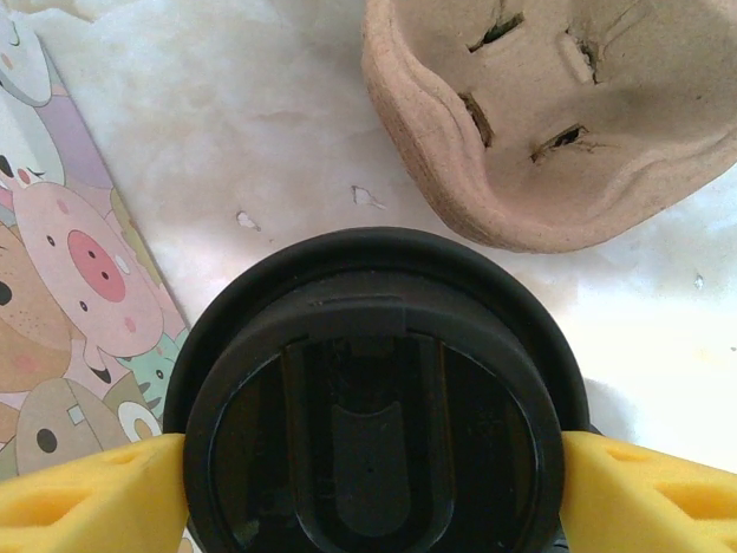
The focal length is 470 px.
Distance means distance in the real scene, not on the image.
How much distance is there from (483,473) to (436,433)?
0.042ft

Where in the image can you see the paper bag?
[64,287]

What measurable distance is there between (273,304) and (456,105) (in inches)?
2.95

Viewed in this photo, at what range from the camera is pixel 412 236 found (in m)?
0.095

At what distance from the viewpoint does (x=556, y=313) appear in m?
0.204

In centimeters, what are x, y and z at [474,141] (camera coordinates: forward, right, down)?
(12.6, 2.9, -3.7)

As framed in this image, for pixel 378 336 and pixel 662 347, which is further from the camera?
pixel 662 347

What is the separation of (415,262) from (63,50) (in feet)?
0.641

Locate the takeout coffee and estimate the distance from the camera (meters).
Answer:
[371, 394], 0.082 meters

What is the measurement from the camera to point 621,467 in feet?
0.239

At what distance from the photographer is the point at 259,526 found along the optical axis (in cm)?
8.7

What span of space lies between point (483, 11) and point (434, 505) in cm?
14.3

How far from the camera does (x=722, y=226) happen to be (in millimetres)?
200

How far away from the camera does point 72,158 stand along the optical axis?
0.180 m

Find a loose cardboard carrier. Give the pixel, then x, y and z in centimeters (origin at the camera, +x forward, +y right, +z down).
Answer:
(560, 122), at (15.9, 6.6, -5.3)

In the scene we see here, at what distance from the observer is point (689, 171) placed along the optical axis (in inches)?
4.96

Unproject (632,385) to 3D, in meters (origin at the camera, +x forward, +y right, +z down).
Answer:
(0.206, 0.119, 0.049)

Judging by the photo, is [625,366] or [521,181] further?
[625,366]

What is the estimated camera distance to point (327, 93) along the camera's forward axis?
0.647 feet

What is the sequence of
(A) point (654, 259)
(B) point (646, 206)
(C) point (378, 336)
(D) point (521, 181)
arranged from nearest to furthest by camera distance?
(C) point (378, 336) < (B) point (646, 206) < (D) point (521, 181) < (A) point (654, 259)
